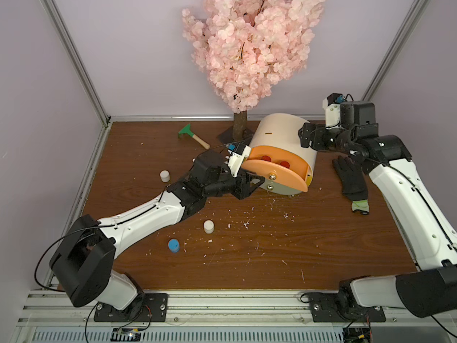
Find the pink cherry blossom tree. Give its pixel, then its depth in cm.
(248, 38), 66.5 cm
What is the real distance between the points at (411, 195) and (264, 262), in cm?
51.0
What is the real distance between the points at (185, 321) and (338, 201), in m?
0.645
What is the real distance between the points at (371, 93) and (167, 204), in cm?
99.9
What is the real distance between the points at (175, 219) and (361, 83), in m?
0.980
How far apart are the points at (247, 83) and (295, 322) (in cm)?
68.0
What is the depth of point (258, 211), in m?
0.940
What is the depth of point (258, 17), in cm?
66.1
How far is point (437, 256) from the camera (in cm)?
39.9
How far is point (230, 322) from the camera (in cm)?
73.4
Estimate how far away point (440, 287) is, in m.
0.383
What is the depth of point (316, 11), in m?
0.658
